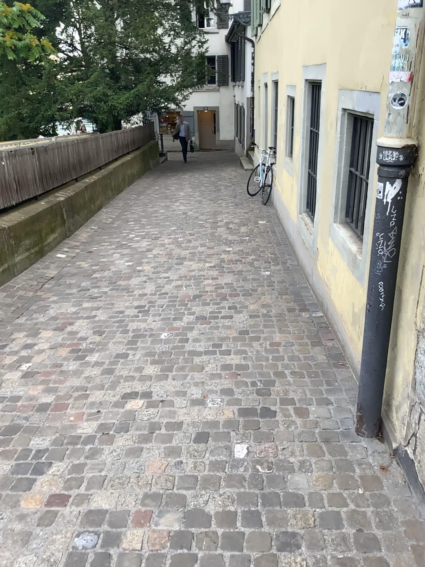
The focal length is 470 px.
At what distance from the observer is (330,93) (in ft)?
11.3

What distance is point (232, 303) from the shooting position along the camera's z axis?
4.04 metres

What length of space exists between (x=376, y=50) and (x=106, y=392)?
2387 millimetres

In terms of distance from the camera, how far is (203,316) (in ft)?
12.5

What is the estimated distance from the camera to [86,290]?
4.54 metres

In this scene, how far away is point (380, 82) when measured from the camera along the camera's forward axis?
229 cm

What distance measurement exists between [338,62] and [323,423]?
225cm

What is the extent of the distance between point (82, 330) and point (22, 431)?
1264 millimetres

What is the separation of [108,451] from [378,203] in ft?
5.51

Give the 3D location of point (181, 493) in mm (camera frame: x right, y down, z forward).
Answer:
(-128, 919, 2004)

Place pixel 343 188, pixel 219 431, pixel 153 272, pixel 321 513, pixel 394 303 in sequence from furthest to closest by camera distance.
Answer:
pixel 153 272 → pixel 343 188 → pixel 219 431 → pixel 394 303 → pixel 321 513

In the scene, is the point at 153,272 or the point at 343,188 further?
the point at 153,272

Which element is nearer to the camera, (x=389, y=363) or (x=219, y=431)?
(x=389, y=363)

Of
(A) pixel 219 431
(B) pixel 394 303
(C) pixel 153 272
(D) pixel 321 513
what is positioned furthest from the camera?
(C) pixel 153 272

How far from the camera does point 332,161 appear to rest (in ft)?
11.6

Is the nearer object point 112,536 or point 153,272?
point 112,536

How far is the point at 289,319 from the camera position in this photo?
3.65 meters

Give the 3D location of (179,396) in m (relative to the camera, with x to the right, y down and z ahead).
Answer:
(-0.19, 0.69, 2.72)

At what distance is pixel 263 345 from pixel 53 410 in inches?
55.8

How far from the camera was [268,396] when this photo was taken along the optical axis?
2.65m

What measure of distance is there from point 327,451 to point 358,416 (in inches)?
10.8

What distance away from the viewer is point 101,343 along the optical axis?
3.43 m

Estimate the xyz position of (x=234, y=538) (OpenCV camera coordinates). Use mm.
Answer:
(86, 974, 1763)
